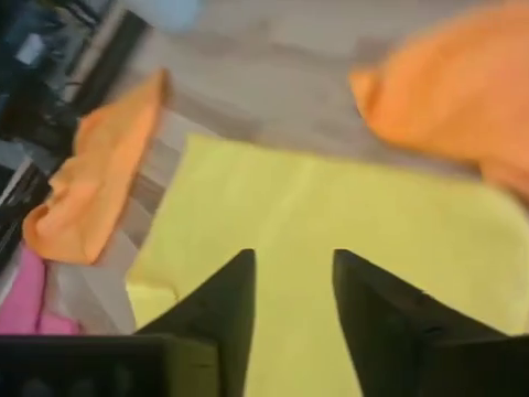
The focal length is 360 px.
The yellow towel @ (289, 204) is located 240 mm from the end effector's fingertips.
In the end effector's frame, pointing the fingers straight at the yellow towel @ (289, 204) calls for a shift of 17 mm right and 70 mm down.
